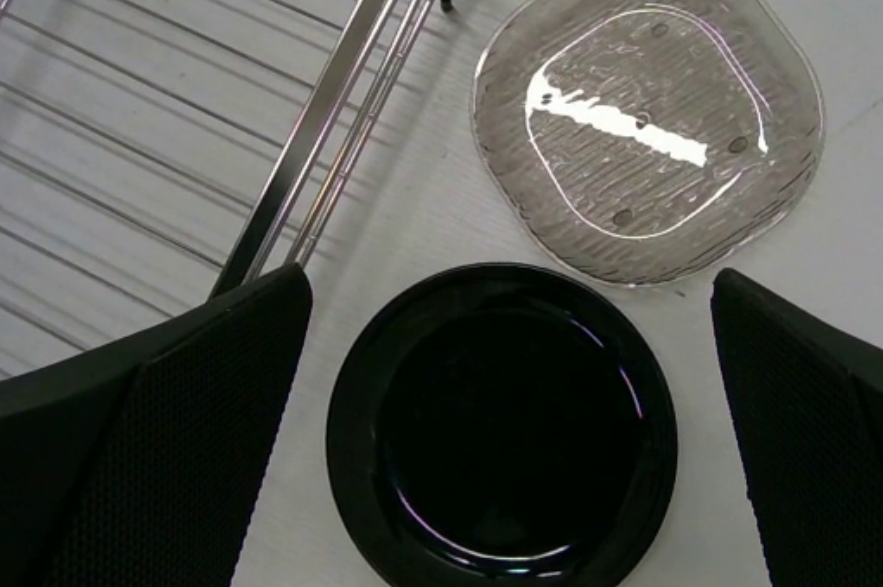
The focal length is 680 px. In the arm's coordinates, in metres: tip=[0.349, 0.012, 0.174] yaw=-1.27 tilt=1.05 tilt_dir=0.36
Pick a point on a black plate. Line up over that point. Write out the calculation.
Black plate: at (500, 423)
Where the gripper would land: (552, 302)
Offset right in the image: about -0.023 m
Offset up in the image: about -0.053 m
Image right, in the arm's axes = (cos(yaw), sin(yaw)) = (cos(-1.27), sin(-1.27)) = (0.296, -0.955)
Image up, in the arm's axes = (-sin(yaw), cos(yaw)) = (0.955, 0.296)
Move = offset right * image right + offset up * image up = -0.023 * (0.296, -0.955) + (-0.053) * (0.955, 0.296) = (-0.057, 0.006) m
Goal = tip + move = (0.349, 0.012) + (-0.057, 0.006) = (0.292, 0.018) m
Length of the move = sqrt((-0.057)^2 + 0.006^2) = 0.057 m
Lined up before moving (within 0.02 m)? 0.057 >= 0.02, so no
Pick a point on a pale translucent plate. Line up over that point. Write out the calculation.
Pale translucent plate: at (647, 104)
Where the gripper would land: (552, 302)
Offset right in the image: about 0.042 m
Offset up in the image: about 0.093 m
Image right, in the arm's axes = (cos(yaw), sin(yaw)) = (cos(-1.27), sin(-1.27)) = (0.296, -0.955)
Image up, in the arm's axes = (-sin(yaw), cos(yaw)) = (0.955, 0.296)
Move = offset right * image right + offset up * image up = 0.042 * (0.296, -0.955) + 0.093 * (0.955, 0.296) = (0.101, -0.013) m
Goal = tip + move = (0.349, 0.012) + (0.101, -0.013) = (0.450, -0.001) m
Length of the move = sqrt(0.101^2 + (-0.013)^2) = 0.102 m
Lined up before moving (within 0.02 m)? 0.102 >= 0.02, so no
